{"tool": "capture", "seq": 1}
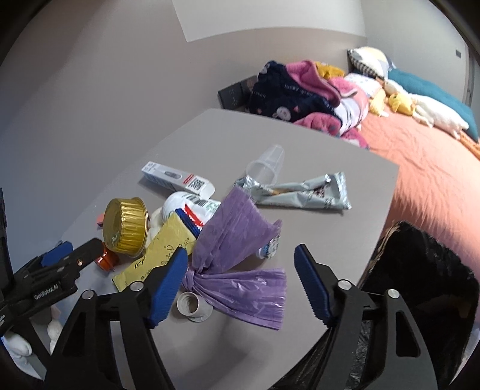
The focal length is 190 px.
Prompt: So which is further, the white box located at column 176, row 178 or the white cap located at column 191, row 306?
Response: the white box

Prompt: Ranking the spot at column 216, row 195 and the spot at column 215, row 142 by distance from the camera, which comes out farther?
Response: the spot at column 215, row 142

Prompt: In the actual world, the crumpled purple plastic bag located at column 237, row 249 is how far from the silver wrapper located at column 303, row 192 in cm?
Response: 11.3 cm

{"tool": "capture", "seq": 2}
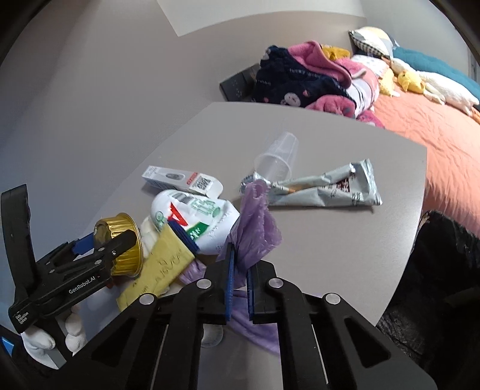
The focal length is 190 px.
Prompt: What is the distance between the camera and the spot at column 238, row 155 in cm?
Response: 26.3 cm

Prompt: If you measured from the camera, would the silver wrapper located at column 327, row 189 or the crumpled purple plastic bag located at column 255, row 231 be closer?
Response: the crumpled purple plastic bag

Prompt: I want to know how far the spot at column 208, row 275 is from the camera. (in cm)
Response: 8.6 cm

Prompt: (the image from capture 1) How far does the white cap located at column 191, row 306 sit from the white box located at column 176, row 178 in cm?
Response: 17.9 cm

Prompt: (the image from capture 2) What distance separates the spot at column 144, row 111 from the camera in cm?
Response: 34.1 cm

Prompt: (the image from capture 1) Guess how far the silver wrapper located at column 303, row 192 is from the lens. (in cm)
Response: 21.1 cm

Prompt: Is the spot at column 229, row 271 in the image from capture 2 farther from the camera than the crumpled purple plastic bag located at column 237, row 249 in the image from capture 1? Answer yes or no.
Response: no

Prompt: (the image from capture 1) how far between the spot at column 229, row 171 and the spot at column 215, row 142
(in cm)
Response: 10.7 cm

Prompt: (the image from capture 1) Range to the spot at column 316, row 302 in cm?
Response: 7.2 cm

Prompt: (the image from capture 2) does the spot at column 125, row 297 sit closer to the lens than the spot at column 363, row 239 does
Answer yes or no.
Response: no

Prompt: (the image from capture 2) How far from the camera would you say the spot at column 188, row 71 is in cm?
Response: 35.9 cm

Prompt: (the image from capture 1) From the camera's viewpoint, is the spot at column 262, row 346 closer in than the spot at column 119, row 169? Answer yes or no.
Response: yes

